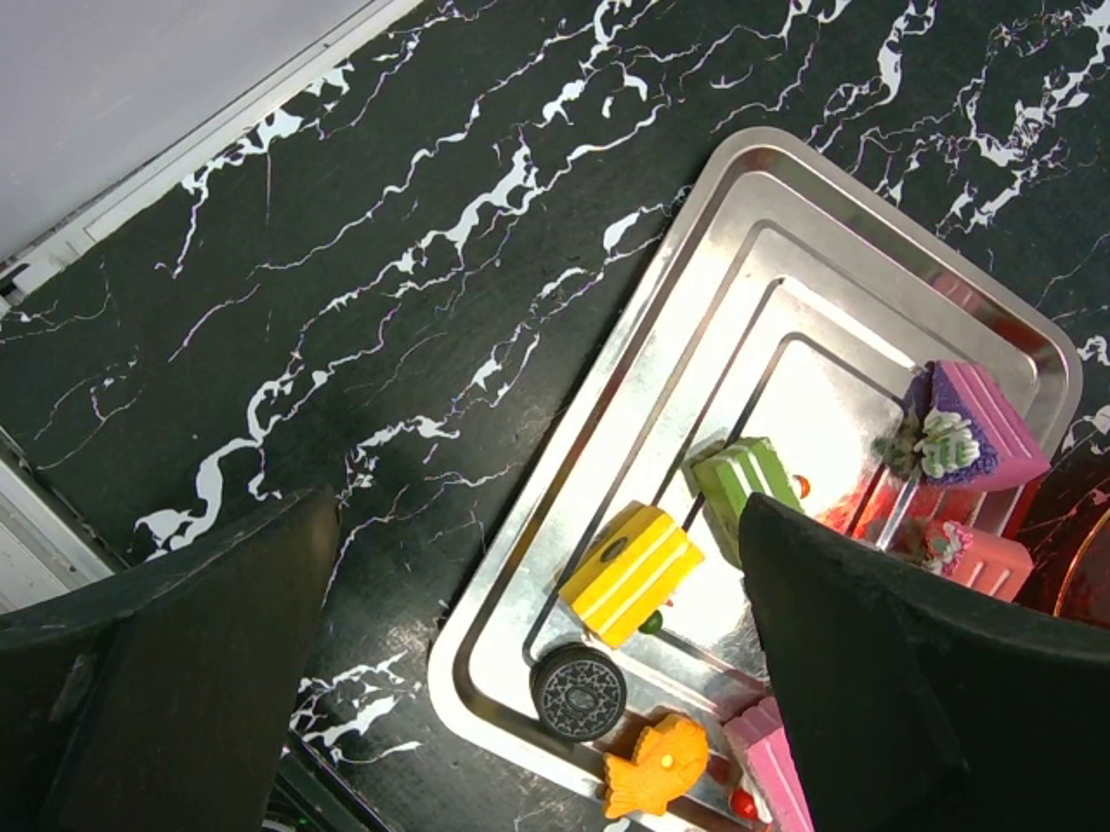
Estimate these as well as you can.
Quick check: width of the dark round cookie at (x=580, y=692)?

My estimate is 45 millimeters.

Hey, how wide's the yellow block?

Around 42 millimeters across.

Figure out the length of the yellow block.

My estimate is 63 millimeters.

What distance is the yellow block from the camera at?

The yellow block sits about 319 millimeters away.

Tell me the distance between the dark round cookie at (x=580, y=692) and the silver tray at (x=788, y=311).

They're about 226 millimeters apart.

